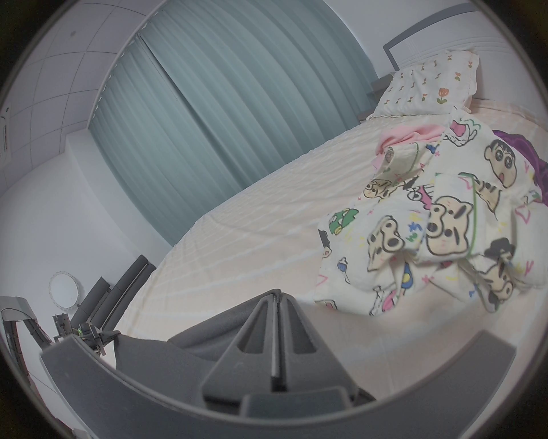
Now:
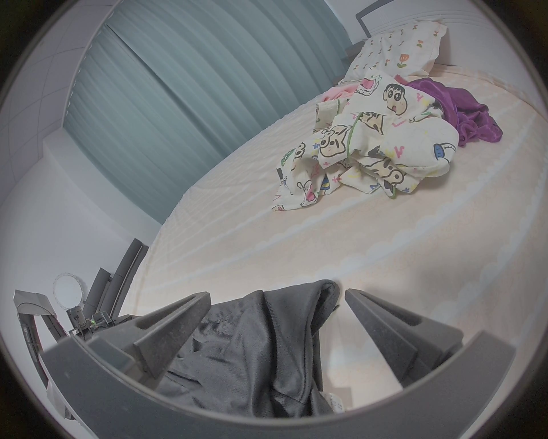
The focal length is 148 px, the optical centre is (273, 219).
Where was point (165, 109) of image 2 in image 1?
[189, 131]
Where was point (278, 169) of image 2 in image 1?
[322, 231]
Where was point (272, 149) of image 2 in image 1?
[302, 190]
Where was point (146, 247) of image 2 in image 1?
[151, 267]
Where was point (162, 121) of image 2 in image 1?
[184, 143]
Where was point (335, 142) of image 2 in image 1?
[453, 233]
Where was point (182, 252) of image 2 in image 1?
[181, 307]
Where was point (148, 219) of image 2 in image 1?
[158, 237]
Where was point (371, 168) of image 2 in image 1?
[485, 277]
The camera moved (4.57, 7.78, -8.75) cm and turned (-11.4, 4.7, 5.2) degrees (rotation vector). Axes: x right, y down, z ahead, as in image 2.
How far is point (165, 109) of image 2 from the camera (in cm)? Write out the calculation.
Same point in image 1: (189, 131)
Lens distortion: too large to triangulate
Estimated depth: about 109.8 cm
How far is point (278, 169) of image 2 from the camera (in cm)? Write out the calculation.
Same point in image 1: (322, 231)
Lens distortion: small
Corrected for the turn = (322, 231) rotated by (11.4, -4.7, -5.2) degrees = (309, 198)
Shift in x = 309 - 278 = 31 px
Pixels from centre = 309 - 273 = 36 px
Depth = (focal length * move right - pixels from centre * move ahead) / shift = (148 * 4.57 - 36 * (-8.75)) / 31 = (676.36 - (-315)) / 31 = 991.36 / 31 = 32.0 cm
